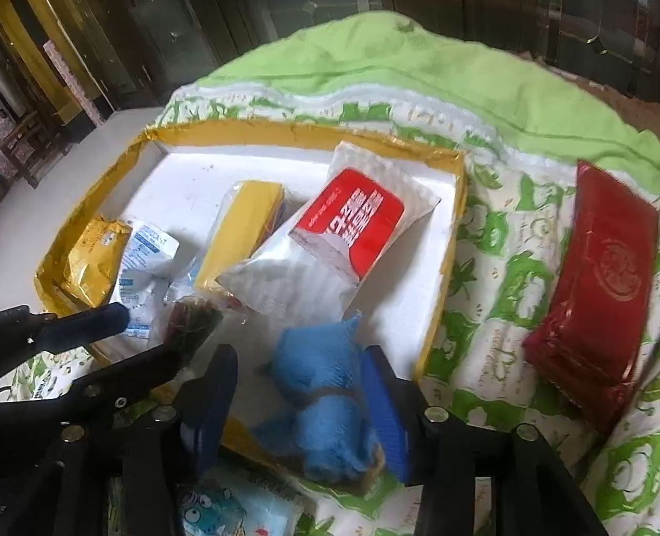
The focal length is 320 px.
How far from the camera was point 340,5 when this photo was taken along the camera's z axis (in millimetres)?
732

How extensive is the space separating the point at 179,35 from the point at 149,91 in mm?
657

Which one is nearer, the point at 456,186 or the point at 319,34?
the point at 456,186

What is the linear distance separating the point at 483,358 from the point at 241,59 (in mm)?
381

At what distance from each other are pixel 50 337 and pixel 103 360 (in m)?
0.033

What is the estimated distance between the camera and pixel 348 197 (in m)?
0.159

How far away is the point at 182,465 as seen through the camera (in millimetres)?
61

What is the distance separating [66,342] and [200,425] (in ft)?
0.395

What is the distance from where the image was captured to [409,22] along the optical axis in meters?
0.300

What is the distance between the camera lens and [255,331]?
6.99 inches

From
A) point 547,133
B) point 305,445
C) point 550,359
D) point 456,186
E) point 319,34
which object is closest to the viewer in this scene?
point 305,445

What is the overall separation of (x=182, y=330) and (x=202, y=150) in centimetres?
19.1

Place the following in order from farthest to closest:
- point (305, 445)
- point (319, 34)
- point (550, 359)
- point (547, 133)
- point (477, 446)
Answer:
1. point (319, 34)
2. point (547, 133)
3. point (550, 359)
4. point (305, 445)
5. point (477, 446)

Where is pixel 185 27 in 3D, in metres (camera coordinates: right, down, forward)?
(-0.620, -1.099, 1.027)

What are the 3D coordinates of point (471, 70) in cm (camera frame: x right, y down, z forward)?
(13.4, -17.8, 23.0)

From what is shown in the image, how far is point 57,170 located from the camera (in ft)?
5.399

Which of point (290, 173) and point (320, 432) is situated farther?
point (290, 173)

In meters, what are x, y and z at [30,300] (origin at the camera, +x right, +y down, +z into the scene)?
(-1.401, 0.159, 0.999)

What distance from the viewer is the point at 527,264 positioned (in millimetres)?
153

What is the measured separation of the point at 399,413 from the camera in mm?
79

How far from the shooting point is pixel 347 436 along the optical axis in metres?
0.102

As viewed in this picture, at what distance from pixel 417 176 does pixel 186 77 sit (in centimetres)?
165.9

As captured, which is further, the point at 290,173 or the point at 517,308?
the point at 290,173
